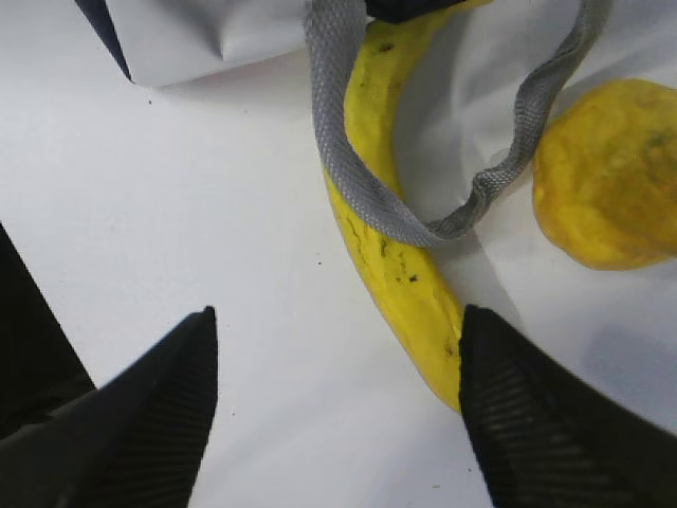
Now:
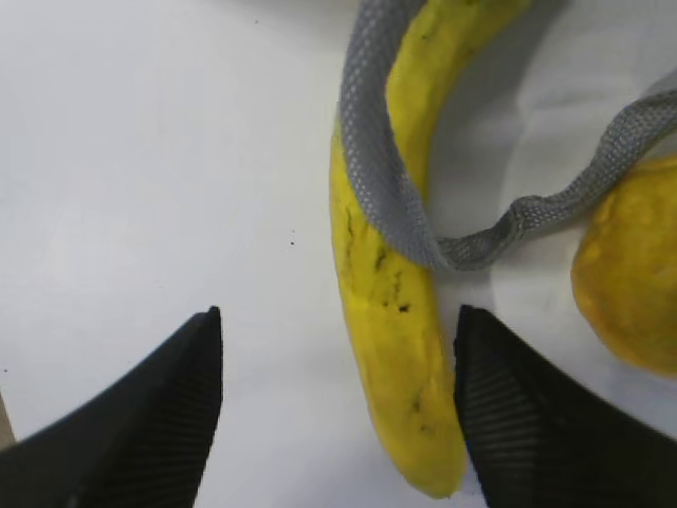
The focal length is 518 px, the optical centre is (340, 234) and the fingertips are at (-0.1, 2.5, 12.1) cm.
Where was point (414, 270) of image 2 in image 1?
[412, 249]
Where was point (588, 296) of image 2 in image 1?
[547, 226]
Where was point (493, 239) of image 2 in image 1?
[468, 210]
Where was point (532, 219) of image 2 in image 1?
[492, 186]
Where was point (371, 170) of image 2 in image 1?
[358, 191]
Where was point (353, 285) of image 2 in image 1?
[370, 272]
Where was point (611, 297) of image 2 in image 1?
[560, 220]
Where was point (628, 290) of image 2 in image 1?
[567, 210]
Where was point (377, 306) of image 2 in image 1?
[392, 282]
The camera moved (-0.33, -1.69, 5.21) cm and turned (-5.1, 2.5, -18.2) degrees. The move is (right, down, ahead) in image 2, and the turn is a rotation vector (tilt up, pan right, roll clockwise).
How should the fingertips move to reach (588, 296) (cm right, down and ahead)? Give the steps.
Same point in image 1: (547, 226)
Lens distortion: small
Corrected for the turn = (547, 226) rotated by (5.1, -2.5, 18.2) degrees = (521, 242)
Disparity in x = 521 − 588 = -67 px
Pixels from centre = 521 − 340 = 181 px
Depth = (focal length × move right − pixels from centre × move ahead) / disparity = (518 × (-0.33) − 181 × 5.21) / (-67) = (-170.94 − 943.01) / (-67) = -1113.95 / (-67) = 16.6 cm
Right of the camera = (x − centre x) × depth / focal length = (588 − 340) × 16.6 / 518 = 7.9 cm
Down from the camera = (y − centre y) × depth / focal length = (296 − 234) × 16.6 / 518 = 2.0 cm
Offset = (right, down, depth) − fingertips = (7.9, 2.0, 16.6) − (-0.1, 2.5, 12.1) = (8.0, -0.5, 4.5) cm
Would closing now pinch that exact spot? no
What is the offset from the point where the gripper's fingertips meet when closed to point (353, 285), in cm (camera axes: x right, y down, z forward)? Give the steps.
Same point in image 1: (370, 272)
Lens distortion: small
Corrected for the turn = (370, 272) rotated by (5.1, -2.5, 18.2) degrees = (342, 230)
Disparity in y = 230 − 285 = -55 px
Pixels from centre = 230 − 234 = -4 px
Depth = (focal length × move down − pixels from centre × move ahead) / disparity = (518 × (-1.69) − (-4) × 5.21) / (-55) = (-875.42 − (-20.84)) / (-55) = -854.58 / (-55) = 15.5 cm
Right of the camera = (x − centre x) × depth / focal length = (353 − 340) × 15.5 / 518 = 0.4 cm
Down from the camera = (y − centre y) × depth / focal length = (285 − 234) × 15.5 / 518 = 1.5 cm
Offset = (right, down, depth) − fingertips = (0.4, 1.5, 15.5) − (-0.1, 2.5, 12.1) = (0.5, -1.0, 3.4) cm
Would closing now pinch that exact spot? no
